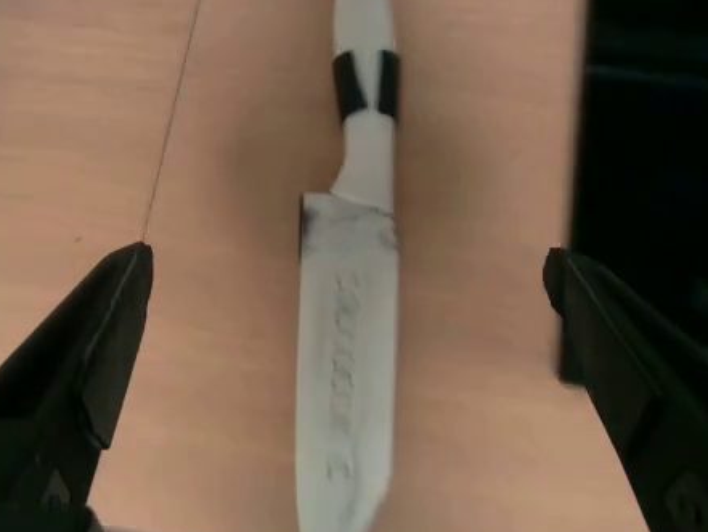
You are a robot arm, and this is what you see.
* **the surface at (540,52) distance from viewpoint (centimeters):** 29
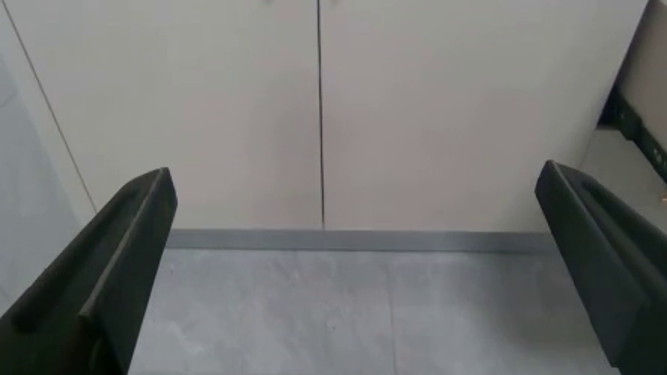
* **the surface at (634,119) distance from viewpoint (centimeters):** 62
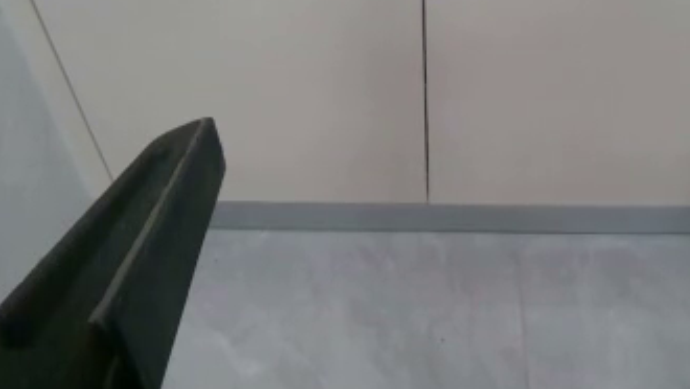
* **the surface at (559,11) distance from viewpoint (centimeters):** 61
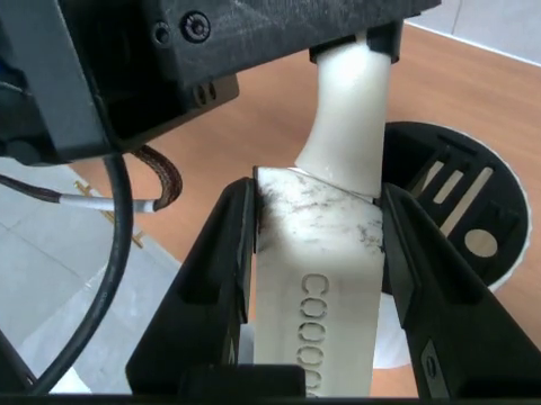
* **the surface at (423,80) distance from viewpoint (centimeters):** 55
